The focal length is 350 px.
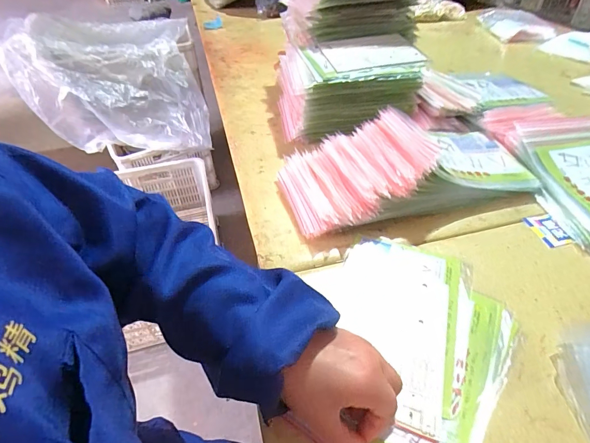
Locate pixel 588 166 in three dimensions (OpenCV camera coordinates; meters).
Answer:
(0.463, -0.087, 0.548)

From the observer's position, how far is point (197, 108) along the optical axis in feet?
4.502

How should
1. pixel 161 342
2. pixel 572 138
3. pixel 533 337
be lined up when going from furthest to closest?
1. pixel 161 342
2. pixel 572 138
3. pixel 533 337

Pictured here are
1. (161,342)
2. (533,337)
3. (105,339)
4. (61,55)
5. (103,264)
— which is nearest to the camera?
(105,339)

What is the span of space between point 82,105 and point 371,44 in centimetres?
111.8

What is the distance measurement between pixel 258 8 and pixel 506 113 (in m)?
0.958

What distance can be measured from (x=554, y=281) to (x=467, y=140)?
11.40 inches

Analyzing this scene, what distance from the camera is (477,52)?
40.11 inches

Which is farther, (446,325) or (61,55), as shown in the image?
(61,55)

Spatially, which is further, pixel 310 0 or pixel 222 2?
pixel 222 2

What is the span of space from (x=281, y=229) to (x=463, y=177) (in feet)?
0.937

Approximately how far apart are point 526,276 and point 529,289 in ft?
0.073

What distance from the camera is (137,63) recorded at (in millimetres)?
1307

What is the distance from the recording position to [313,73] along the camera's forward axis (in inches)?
24.29

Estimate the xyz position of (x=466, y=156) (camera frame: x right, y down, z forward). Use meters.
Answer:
(0.288, -0.109, 0.583)

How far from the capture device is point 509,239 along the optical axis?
49.4cm

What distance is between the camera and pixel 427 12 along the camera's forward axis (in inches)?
47.11

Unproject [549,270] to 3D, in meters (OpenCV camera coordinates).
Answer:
(0.330, 0.063, 0.450)

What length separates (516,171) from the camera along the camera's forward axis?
0.558 m

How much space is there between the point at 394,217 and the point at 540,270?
0.195 meters

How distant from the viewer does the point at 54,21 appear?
4.334 ft

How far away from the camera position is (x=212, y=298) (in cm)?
29.7

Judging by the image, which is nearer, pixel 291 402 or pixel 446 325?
pixel 291 402
